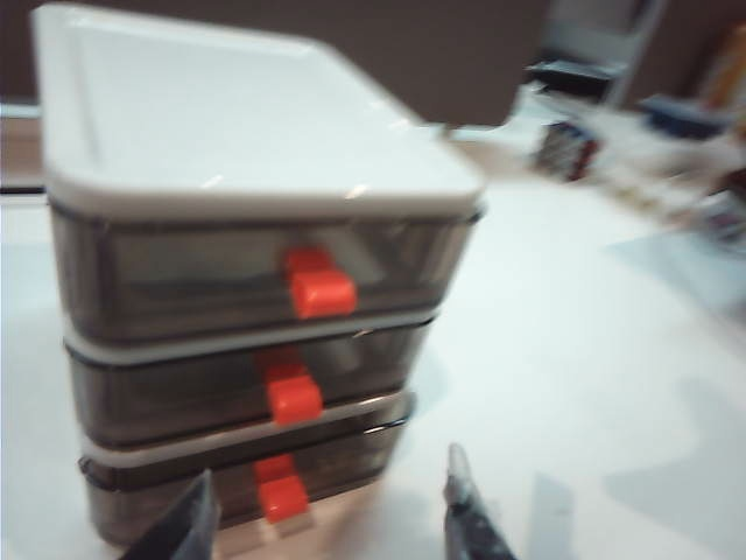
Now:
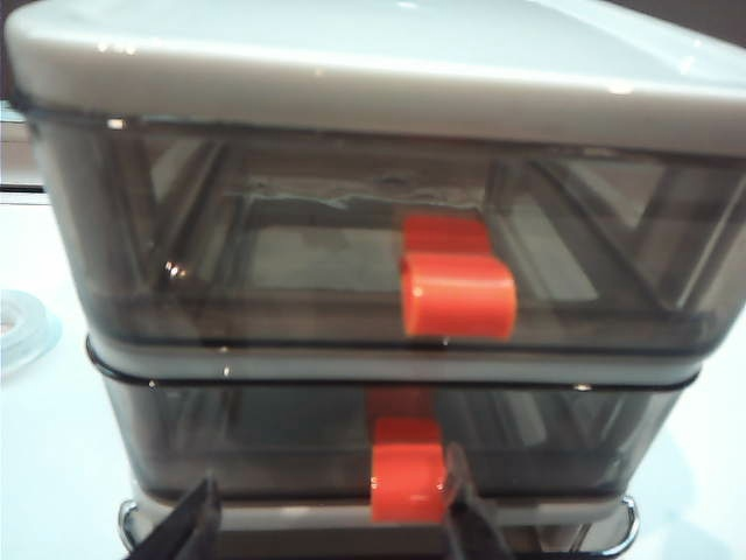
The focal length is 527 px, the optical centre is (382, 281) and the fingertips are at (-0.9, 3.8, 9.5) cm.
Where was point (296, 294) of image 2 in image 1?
[217, 297]
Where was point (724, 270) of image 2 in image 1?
[445, 258]
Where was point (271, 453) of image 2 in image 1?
[194, 403]
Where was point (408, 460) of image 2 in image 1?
[295, 388]
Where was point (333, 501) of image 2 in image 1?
[235, 424]
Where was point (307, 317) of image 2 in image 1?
[223, 310]
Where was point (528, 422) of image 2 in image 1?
[345, 356]
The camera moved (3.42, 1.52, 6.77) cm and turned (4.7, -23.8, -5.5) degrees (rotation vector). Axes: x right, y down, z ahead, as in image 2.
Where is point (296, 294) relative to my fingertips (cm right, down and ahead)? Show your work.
Same point in image 1: (217, 297)
Lens distortion: small
Without the rotation = (217, 297) rotated by (-4.7, 23.8, 5.5) degrees = (438, 335)
Shift in x = 438 - 296 = 142 px
Pixels from centre = 438 - 382 = 56 px
Depth = (focal length * move right - pixels from centre * move ahead) / shift = (527 * 3.42 - 56 * 6.77) / 142 = (1802.34 - 379.12) / 142 = 1423.22 / 142 = 10.0 cm
Right of the camera = (x - centre x) * depth / focal length = (296 - 382) * 10.0 / 527 = -1.6 cm
Down from the camera = (y - centre y) * depth / focal length = (294 - 281) * 10.0 / 527 = 0.2 cm
Offset = (right, down, depth) - fingertips = (-1.6, 0.2, 10.0) - (-0.9, 3.8, 9.5) = (-0.7, -3.6, 0.5) cm
Between the fingers? no
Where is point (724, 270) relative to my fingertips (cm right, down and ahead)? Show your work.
Same point in image 1: (445, 258)
Lens distortion: small
Without the rotation = (445, 258) rotated by (-4.7, 23.8, 5.5) degrees = (694, 321)
Shift in y = 321 - 270 = 51 px
Pixels from centre = 321 - 281 = 40 px
Depth = (focal length * move down - pixels from centre * move ahead) / shift = (527 * 1.52 - 40 * 6.77) / 51 = (801.04 - 270.8) / 51 = 530.24 / 51 = 10.4 cm
Right of the camera = (x - centre x) * depth / focal length = (724 - 382) * 10.4 / 527 = 6.7 cm
Down from the camera = (y - centre y) * depth / focal length = (270 - 281) * 10.4 / 527 = -0.2 cm
Offset = (right, down, depth) - fingertips = (6.7, -0.2, 10.4) - (-0.9, 3.8, 9.5) = (7.6, -4.0, 0.9) cm
Between the fingers? no
